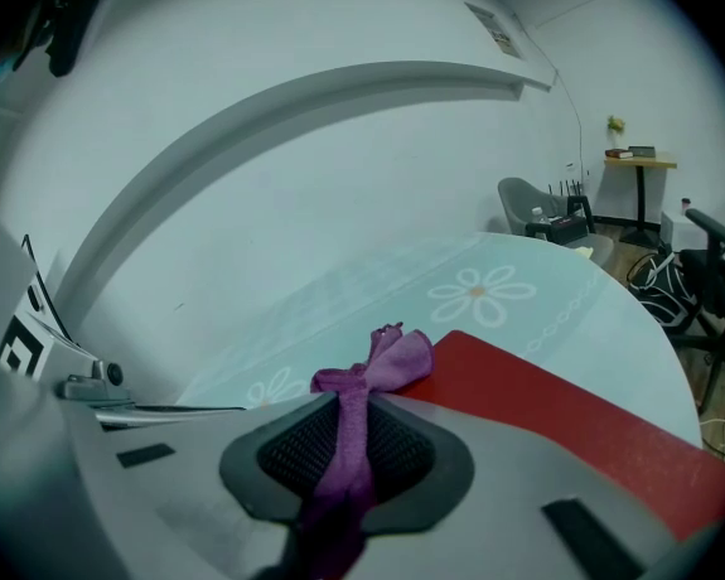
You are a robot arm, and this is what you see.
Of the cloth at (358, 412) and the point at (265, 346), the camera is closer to the cloth at (358, 412).
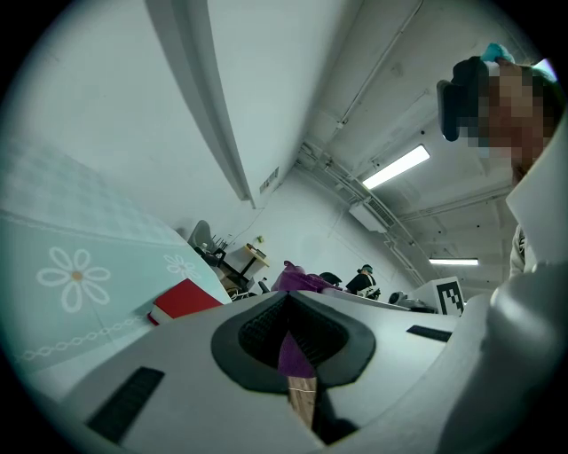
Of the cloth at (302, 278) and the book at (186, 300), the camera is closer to the cloth.
